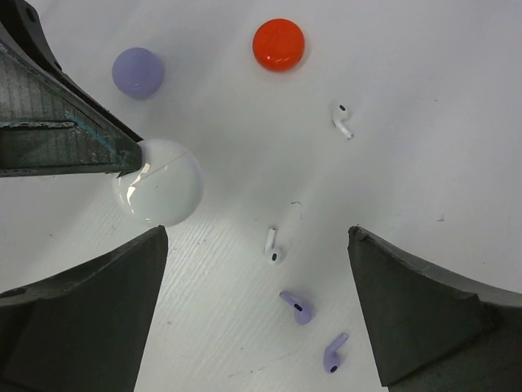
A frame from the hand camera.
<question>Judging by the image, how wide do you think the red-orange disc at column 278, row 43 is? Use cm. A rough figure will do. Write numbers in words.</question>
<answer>Five centimetres.</answer>
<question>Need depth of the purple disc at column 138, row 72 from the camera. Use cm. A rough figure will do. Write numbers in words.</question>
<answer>Thirty-one centimetres.</answer>
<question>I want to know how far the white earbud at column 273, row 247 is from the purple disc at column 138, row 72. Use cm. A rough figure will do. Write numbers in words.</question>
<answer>Twenty-one centimetres.</answer>
